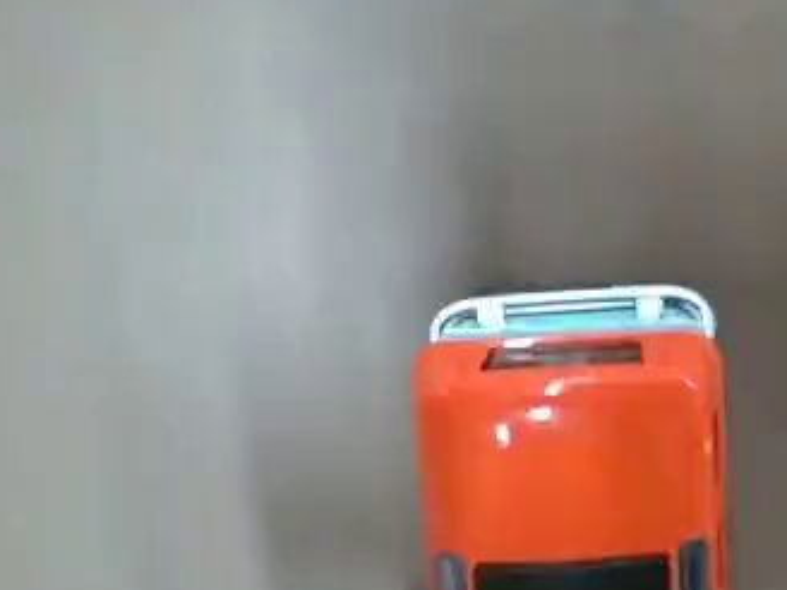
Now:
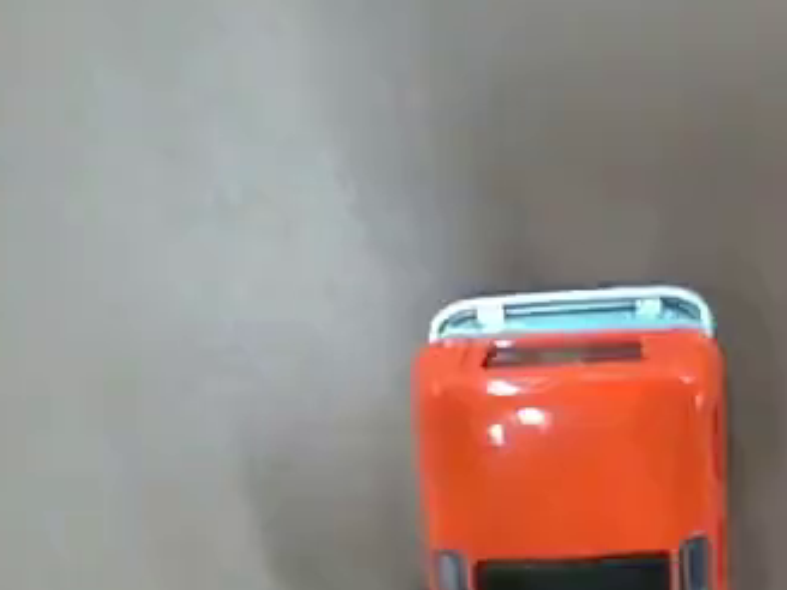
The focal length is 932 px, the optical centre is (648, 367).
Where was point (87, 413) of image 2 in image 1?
out of view
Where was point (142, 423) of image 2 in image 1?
out of view
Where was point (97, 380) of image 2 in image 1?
out of view
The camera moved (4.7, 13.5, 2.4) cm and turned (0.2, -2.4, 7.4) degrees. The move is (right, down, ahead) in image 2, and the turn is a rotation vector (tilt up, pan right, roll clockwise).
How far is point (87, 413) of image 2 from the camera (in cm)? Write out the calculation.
Same point in image 1: out of view, so can't triangulate
Depth by eye ≈ 17.0 cm
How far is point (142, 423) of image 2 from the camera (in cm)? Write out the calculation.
Same point in image 1: out of view, so can't triangulate
Depth by eye ≈ 17.1 cm
